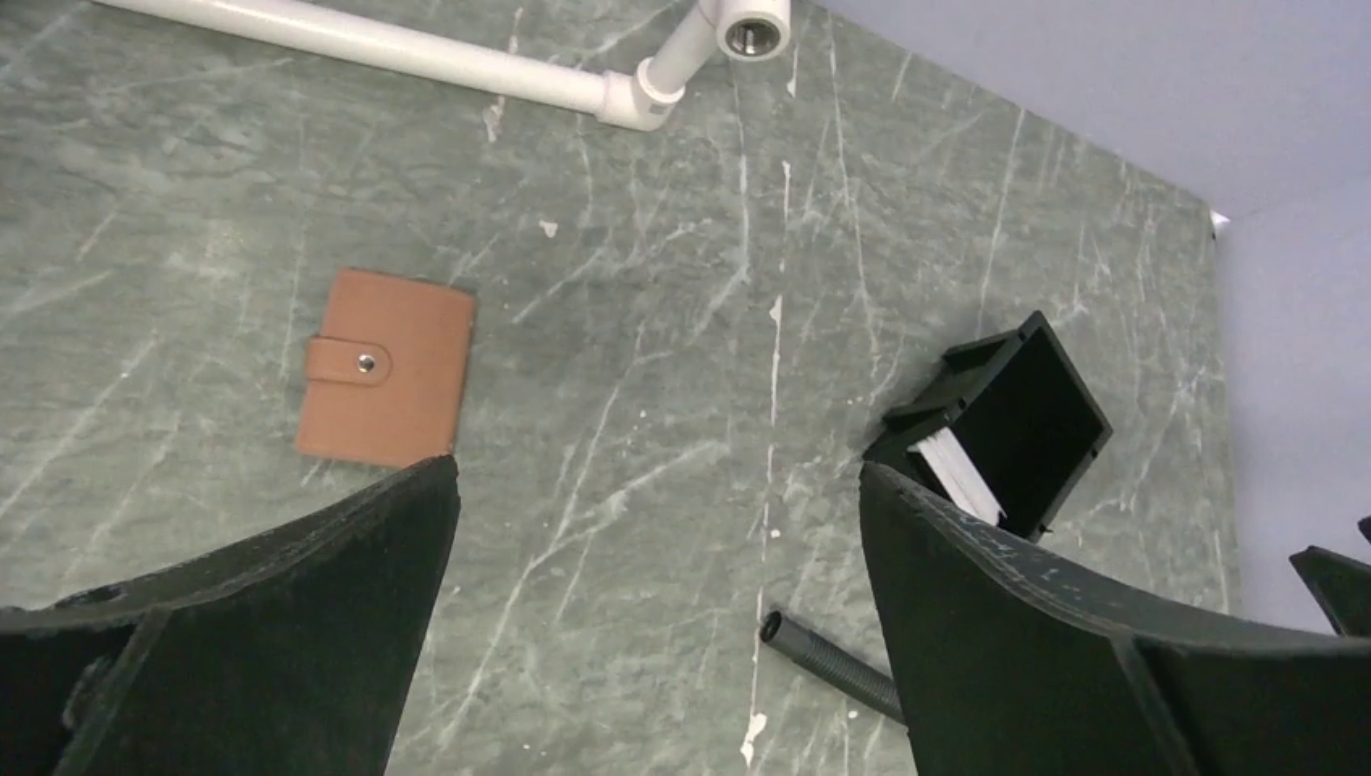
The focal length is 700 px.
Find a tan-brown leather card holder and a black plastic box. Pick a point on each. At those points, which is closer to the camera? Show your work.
Tan-brown leather card holder: at (392, 343), depth ~ 38.8 cm
Black plastic box: at (1001, 371), depth ~ 50.4 cm
Comparison: 38.8 < 50.4
Closer to the camera: tan-brown leather card holder
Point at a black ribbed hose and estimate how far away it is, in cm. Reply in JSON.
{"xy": [788, 637], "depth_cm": 46.6}
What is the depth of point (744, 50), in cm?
36.5
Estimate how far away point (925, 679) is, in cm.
10.8
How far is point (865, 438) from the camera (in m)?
0.543
